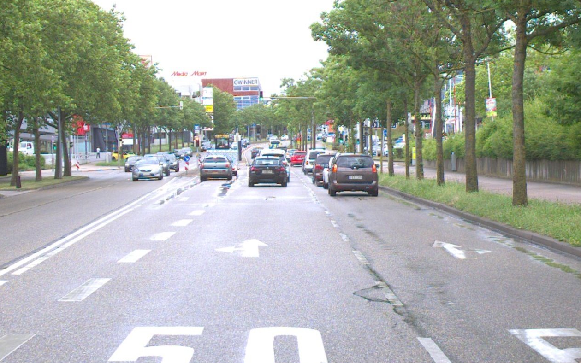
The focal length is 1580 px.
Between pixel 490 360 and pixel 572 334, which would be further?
pixel 572 334

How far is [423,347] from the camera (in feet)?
40.2

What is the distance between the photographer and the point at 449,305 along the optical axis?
1605cm

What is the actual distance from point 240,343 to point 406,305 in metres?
3.81

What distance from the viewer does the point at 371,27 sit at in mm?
62773

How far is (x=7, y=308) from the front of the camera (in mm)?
15388

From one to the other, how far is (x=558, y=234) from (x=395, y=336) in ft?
47.5

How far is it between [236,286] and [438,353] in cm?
601

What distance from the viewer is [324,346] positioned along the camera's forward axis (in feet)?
40.9

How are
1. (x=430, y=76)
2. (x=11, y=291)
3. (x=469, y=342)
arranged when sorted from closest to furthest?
1. (x=469, y=342)
2. (x=11, y=291)
3. (x=430, y=76)

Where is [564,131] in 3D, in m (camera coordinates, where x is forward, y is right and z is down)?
(62.27, 10.80, -1.95)

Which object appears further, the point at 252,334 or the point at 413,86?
the point at 413,86

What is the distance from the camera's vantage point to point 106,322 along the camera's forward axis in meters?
14.1

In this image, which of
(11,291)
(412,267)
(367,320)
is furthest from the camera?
(412,267)

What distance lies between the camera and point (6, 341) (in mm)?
12694

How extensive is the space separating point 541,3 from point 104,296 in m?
20.1

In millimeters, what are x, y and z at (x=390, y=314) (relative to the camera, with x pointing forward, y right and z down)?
(14929, 943, 1246)

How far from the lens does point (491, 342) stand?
42.4 feet

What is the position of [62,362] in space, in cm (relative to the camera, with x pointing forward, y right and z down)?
(1145, -165, 130)

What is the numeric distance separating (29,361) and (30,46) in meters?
50.9

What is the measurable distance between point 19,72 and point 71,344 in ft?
197

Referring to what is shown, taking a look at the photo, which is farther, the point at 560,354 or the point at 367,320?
the point at 367,320

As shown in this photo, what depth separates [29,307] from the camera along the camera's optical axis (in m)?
15.4
